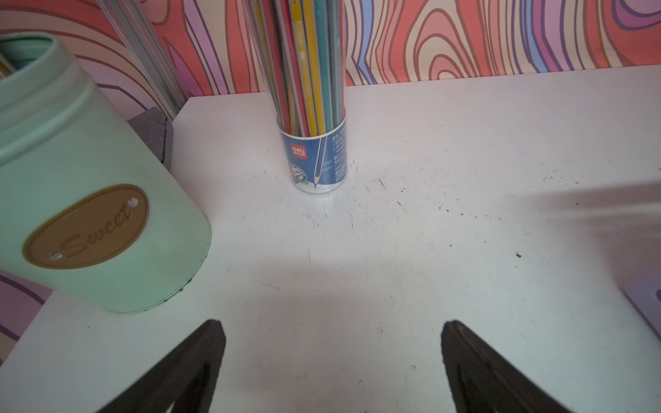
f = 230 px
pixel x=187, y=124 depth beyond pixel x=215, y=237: 12.1 cm
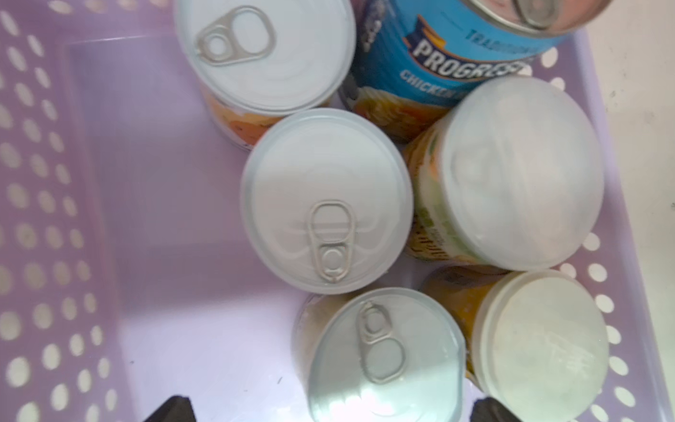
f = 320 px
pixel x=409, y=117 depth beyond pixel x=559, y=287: 3.2 cm
